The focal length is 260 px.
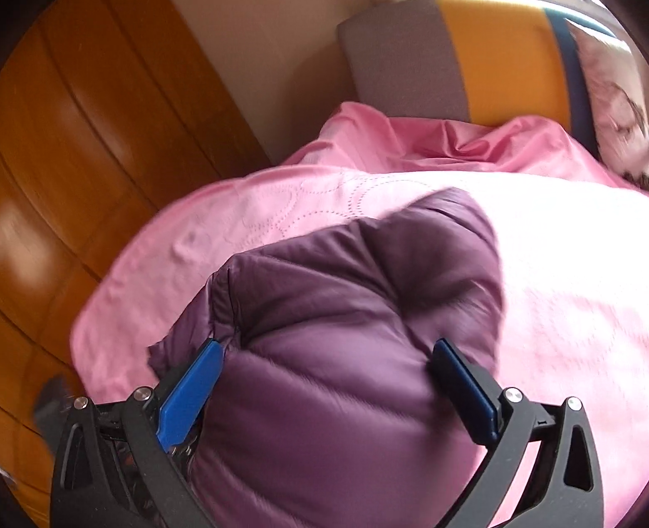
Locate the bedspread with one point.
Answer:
[576, 283]

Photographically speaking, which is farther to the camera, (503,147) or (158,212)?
(158,212)

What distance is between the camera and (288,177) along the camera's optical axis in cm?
49.2

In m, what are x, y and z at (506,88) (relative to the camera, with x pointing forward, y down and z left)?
(0.509, -0.555, -0.566)

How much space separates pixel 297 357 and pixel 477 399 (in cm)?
8.2

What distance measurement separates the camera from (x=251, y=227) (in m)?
0.410

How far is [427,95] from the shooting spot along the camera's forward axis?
0.666 metres

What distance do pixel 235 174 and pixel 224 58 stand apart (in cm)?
70.0

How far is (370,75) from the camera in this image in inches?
27.71

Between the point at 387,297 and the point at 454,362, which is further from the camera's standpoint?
the point at 387,297

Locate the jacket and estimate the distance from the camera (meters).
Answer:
[347, 345], 0.120 meters

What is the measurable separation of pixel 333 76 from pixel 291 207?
95.2cm

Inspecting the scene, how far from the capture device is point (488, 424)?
0.199 ft

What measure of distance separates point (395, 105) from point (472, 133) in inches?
10.95

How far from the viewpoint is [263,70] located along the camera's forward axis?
3.339 ft

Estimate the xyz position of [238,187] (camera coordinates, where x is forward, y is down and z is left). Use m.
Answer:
(0.533, -0.169, 0.189)

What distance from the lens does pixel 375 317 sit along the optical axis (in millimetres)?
134

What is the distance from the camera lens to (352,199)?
0.353m

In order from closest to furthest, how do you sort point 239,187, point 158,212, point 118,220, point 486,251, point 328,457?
point 328,457
point 486,251
point 239,187
point 118,220
point 158,212
